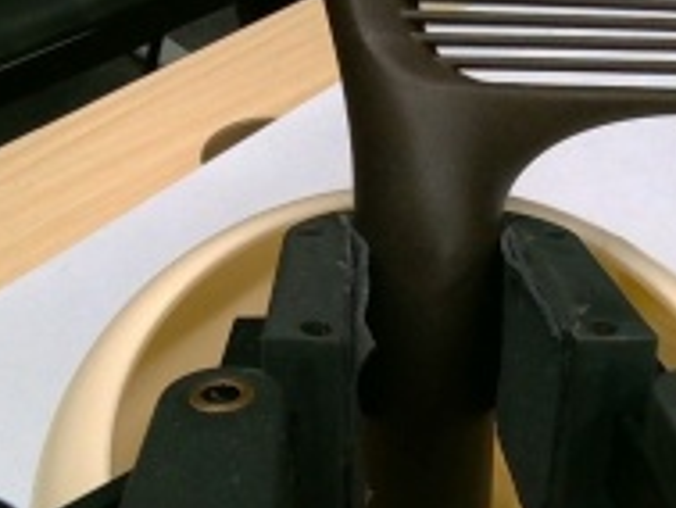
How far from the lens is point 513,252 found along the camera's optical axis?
0.10 metres

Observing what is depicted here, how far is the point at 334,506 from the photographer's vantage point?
83 millimetres

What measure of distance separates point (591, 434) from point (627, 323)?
0.01 meters

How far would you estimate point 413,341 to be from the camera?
101 millimetres

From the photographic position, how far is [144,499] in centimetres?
6.0

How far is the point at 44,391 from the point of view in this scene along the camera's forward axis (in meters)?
0.22

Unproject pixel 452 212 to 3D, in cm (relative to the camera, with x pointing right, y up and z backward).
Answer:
(1.5, 0.5, -9.9)

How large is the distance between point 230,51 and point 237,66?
0.01 meters

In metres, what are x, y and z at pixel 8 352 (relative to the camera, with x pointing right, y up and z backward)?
(-0.097, -0.029, -0.231)

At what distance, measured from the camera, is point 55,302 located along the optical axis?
244 mm

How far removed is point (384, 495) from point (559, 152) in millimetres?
217

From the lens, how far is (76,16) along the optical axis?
2.821ft

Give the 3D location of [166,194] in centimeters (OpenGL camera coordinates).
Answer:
(-6.1, 2.1, -28.1)

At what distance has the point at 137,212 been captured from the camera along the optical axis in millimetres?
274

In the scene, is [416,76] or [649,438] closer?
[649,438]

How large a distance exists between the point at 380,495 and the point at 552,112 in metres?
0.06

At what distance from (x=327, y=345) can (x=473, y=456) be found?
37 millimetres

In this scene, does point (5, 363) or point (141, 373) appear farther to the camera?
point (5, 363)

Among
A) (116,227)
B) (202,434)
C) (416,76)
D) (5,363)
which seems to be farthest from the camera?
(116,227)

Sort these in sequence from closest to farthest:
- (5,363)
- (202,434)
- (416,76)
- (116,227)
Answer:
(202,434) → (416,76) → (5,363) → (116,227)

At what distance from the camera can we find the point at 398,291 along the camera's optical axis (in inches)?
3.96
